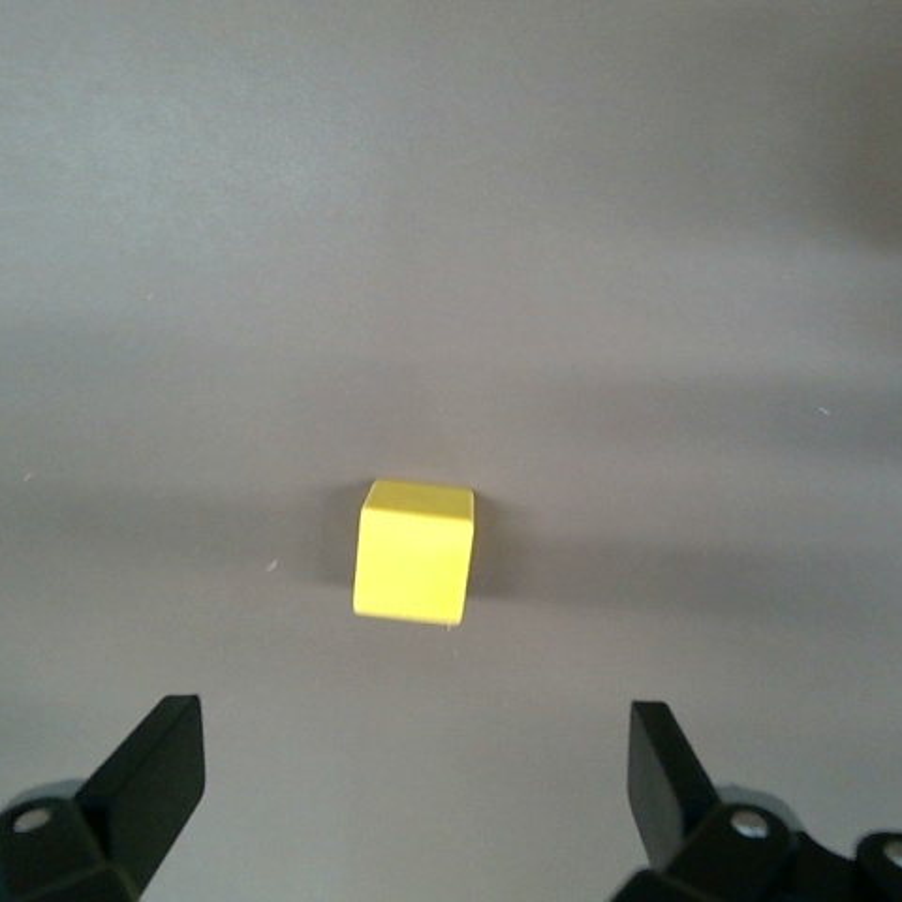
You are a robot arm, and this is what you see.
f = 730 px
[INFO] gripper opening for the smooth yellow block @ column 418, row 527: 5.0 cm
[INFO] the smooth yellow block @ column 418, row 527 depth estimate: 31.9 cm
